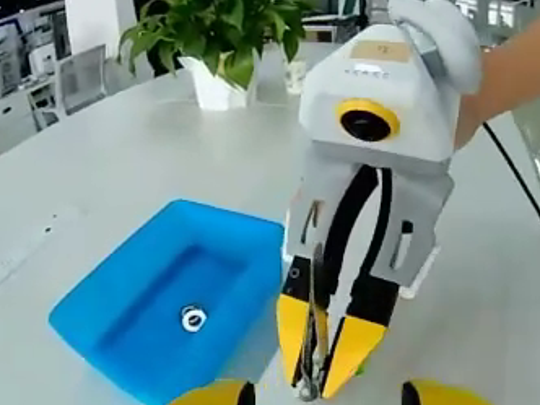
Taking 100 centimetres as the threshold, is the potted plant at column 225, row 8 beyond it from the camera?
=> No.
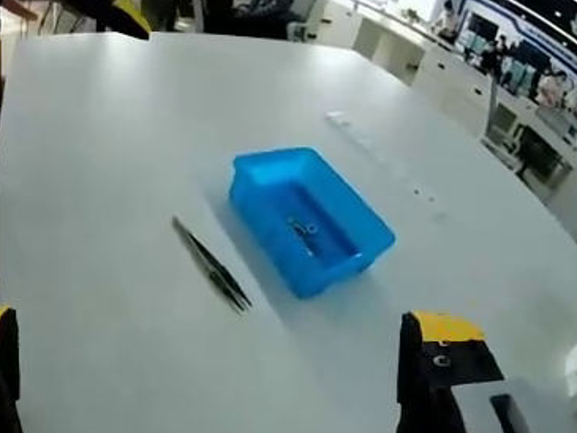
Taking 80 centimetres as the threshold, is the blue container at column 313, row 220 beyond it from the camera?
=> No.
